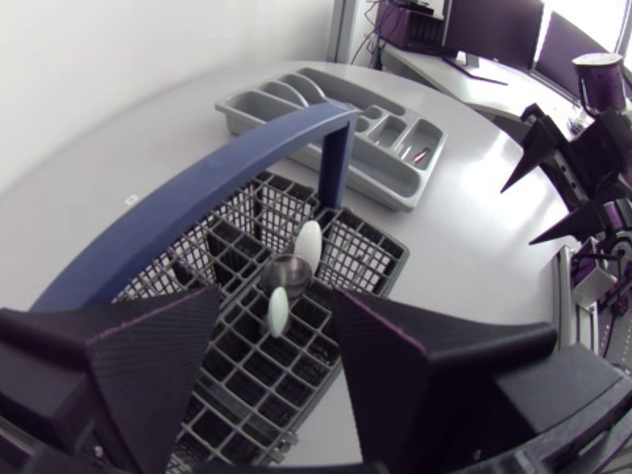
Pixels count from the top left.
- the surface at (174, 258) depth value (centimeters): 17.9
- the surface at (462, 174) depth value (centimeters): 50.9
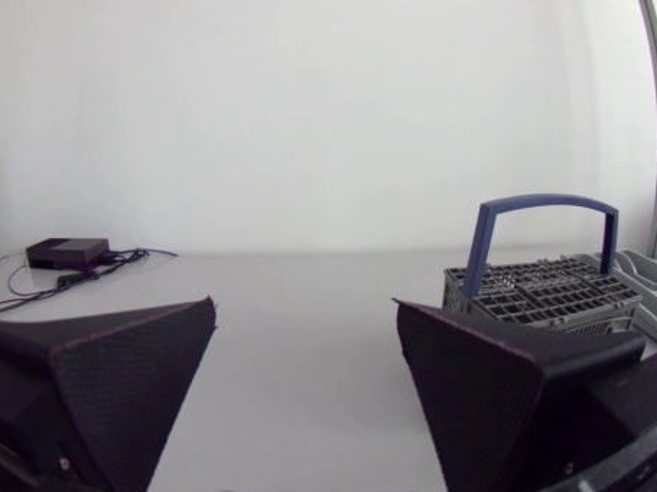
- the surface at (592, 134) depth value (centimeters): 78.3
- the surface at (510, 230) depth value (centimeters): 85.0
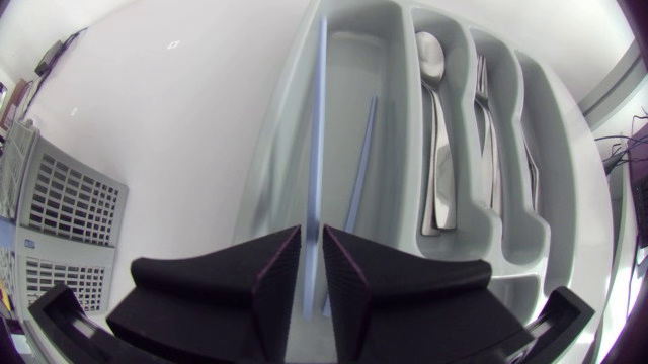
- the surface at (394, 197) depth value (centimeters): 12.8
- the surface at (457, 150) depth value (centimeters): 16.2
